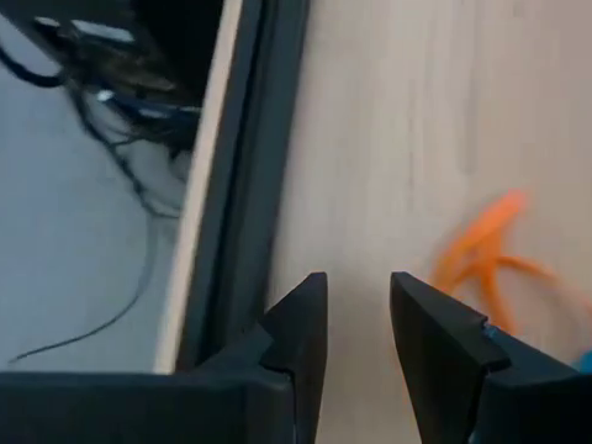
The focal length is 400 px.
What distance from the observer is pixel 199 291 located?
109 mm

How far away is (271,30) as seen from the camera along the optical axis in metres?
0.127

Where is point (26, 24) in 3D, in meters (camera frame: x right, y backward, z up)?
(-0.371, -0.580, 0.274)

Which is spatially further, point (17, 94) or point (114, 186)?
point (17, 94)

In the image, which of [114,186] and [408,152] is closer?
[408,152]

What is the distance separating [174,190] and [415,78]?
81.6 cm

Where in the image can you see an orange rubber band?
(496,252)

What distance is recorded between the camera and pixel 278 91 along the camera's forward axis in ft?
0.401

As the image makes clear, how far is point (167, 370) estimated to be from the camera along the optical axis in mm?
107

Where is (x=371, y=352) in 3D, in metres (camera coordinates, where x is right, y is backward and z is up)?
(0.023, -0.120, -0.040)

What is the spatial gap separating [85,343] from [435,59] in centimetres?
98.0

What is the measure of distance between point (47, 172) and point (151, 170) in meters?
0.302

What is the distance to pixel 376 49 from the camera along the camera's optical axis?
5.56 inches

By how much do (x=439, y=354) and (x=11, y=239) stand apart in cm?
114.9

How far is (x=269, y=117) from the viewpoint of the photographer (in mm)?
120

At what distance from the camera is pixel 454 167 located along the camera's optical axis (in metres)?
0.131

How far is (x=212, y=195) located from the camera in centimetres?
11.5

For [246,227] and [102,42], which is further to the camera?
[102,42]
